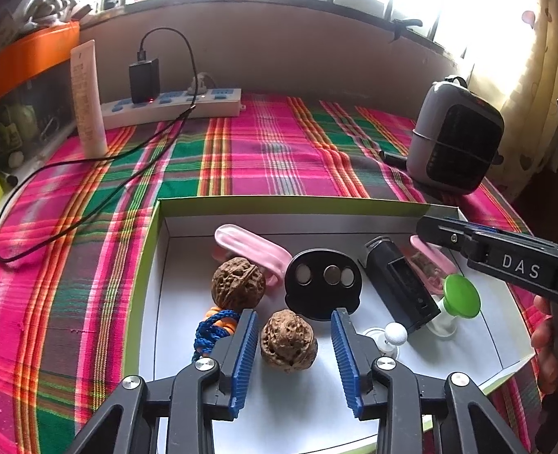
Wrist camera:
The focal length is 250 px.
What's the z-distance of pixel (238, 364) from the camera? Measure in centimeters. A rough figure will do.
around 8 cm
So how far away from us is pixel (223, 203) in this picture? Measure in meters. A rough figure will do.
around 0.16 m
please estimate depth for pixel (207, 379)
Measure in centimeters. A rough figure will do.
around 7 cm
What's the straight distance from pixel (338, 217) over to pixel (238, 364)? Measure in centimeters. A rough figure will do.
around 13 cm
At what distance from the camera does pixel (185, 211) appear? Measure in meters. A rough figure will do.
around 0.16 m
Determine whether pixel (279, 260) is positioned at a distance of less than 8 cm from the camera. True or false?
false
